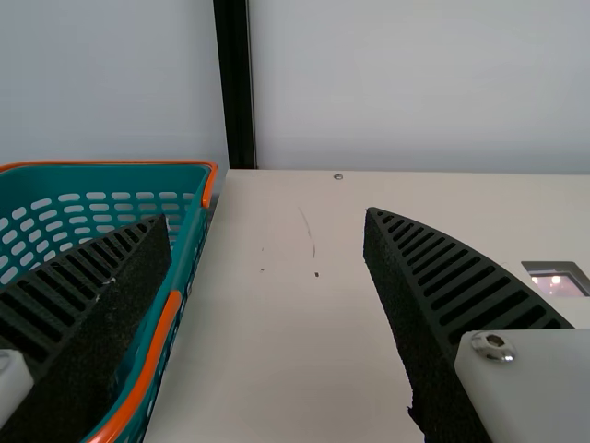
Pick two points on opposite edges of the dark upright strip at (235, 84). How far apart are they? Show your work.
Physical size ≈ 4.2 cm
Endpoints: (221, 85), (252, 83)
Size in pixels = sqrt((252 - 221)^2 + (85 - 83)^2) = 31 px
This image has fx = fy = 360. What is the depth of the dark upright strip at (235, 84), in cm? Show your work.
Distance = focal length * physical size / size in pixels = 360 * 4.2 / 31 = 48.8 cm
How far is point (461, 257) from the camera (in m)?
0.097
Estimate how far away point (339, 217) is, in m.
0.477
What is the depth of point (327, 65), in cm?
51.2
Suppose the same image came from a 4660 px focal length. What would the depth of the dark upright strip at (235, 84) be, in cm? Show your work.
Distance = focal length * physical size / size in pixels = 4660 * 4.2 / 31 = 631.4 cm
